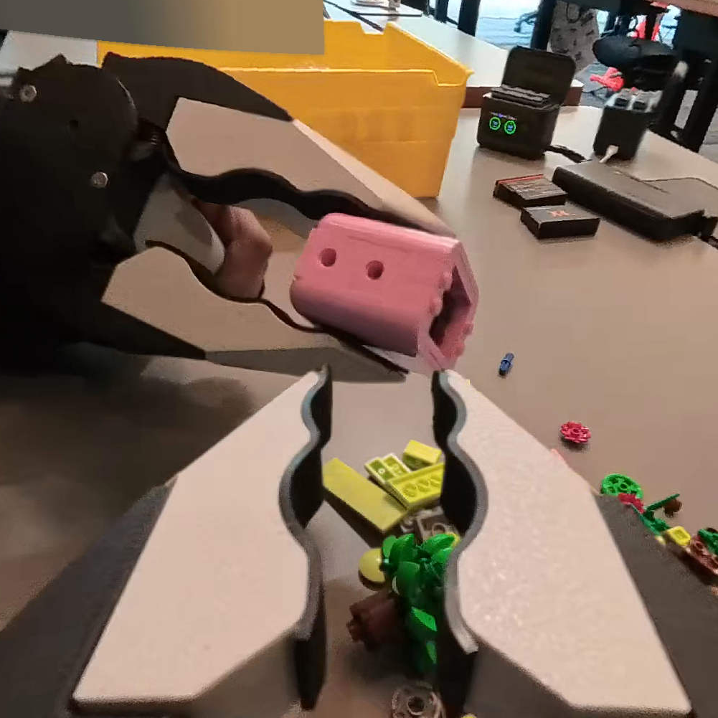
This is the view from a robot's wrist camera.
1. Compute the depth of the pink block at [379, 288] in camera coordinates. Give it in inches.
6.7in
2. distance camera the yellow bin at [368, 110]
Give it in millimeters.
471mm
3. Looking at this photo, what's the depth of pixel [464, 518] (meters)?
0.100m
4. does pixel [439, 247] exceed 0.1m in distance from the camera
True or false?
true
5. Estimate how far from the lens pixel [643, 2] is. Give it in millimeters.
2241mm
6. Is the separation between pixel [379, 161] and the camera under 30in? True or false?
true
